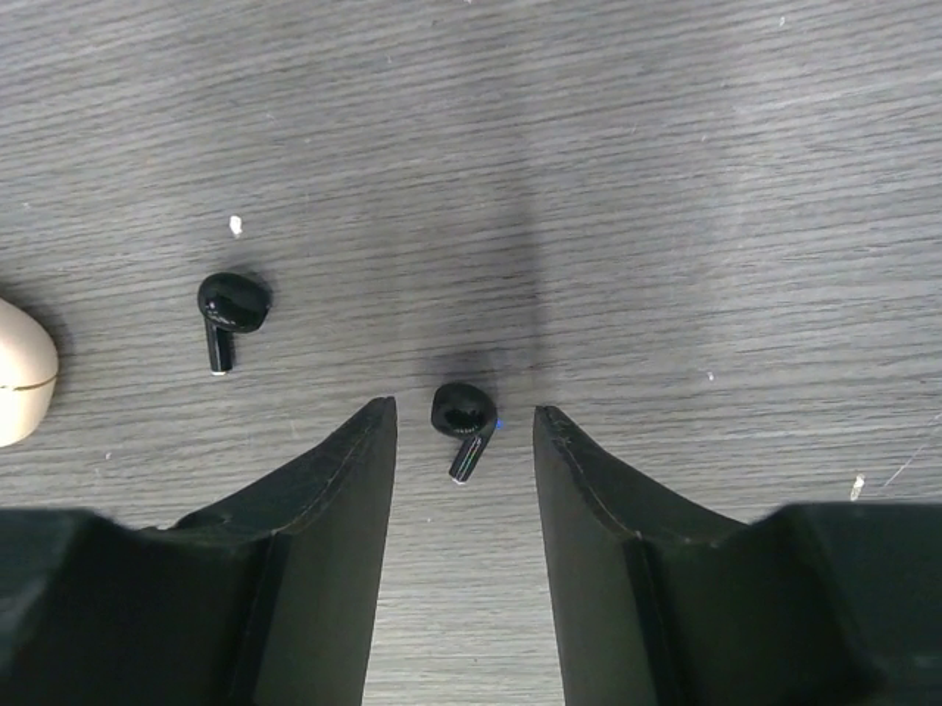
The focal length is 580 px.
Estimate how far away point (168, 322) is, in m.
0.165
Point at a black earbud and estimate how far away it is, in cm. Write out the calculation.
Position in the image: (462, 408)
Endpoints: (431, 415), (485, 445)
Size in pixels = √((485 - 431)² + (445 - 415)²) = 62 px
Actual size ≈ 1.8 cm
Distance from the camera = focal length · actual size / size in pixels = 580 · 1.8 / 62 = 16.8 cm
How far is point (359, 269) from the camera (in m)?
0.153
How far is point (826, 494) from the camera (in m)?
0.159
